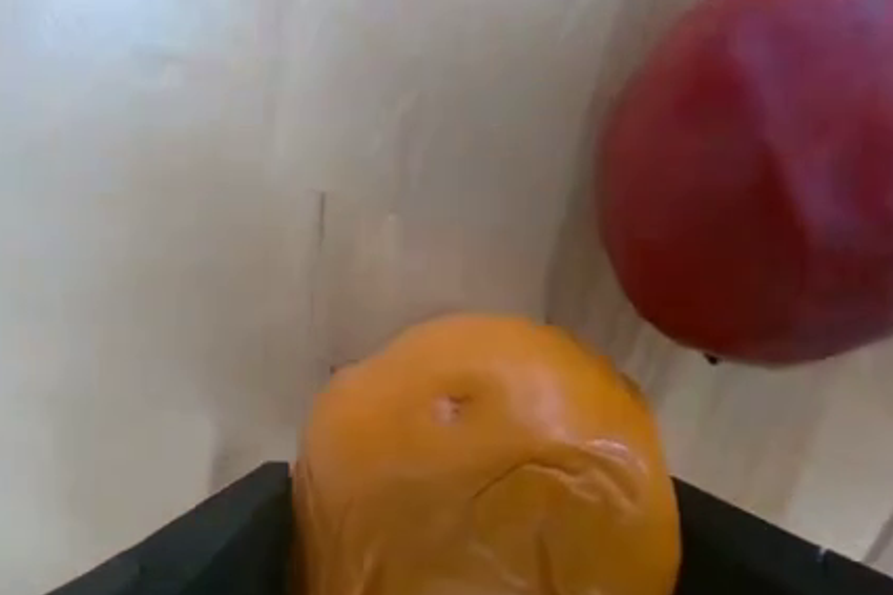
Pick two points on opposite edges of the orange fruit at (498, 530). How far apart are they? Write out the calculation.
Physical size ≈ 4.5 cm
Opposite edges: (297, 530), (677, 530)
Size in pixels = 677 - 297 = 380 px
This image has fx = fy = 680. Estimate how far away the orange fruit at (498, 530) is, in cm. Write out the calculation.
Depth = focal length · physical size / size in pixels = 680 · 4.5 / 380 = 8.1 cm
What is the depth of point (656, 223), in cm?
7.7
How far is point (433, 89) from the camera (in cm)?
10.2
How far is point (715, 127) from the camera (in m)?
0.069
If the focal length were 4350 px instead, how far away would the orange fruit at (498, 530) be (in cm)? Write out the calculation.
Depth = focal length · physical size / size in pixels = 4350 · 4.5 / 380 = 51.5 cm
